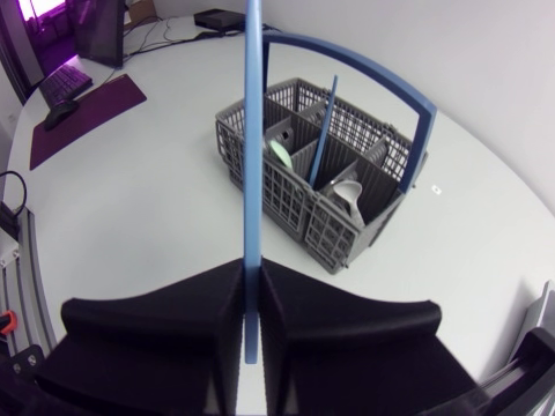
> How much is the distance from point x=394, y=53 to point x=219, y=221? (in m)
0.61 meters
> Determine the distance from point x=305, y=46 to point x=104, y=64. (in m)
0.90 meters
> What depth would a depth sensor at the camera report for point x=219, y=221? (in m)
0.35 meters
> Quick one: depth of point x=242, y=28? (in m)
0.81 meters
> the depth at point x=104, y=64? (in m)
0.71 meters
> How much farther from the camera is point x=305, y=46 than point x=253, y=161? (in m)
0.13 meters
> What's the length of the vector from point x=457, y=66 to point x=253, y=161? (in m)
0.63 meters
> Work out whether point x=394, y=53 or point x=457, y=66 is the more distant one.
Point x=394, y=53
